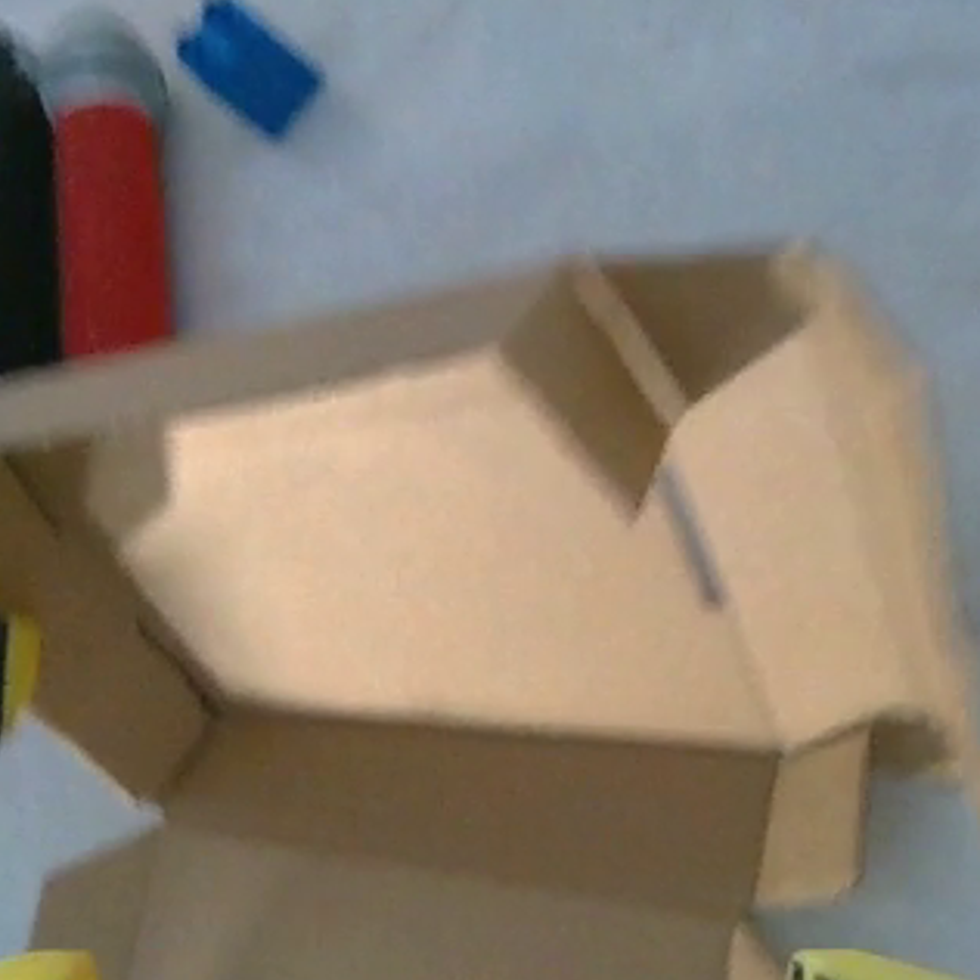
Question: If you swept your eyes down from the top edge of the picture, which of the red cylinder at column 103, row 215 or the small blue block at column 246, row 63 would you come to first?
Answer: the small blue block

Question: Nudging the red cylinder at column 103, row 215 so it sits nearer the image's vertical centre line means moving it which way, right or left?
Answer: right

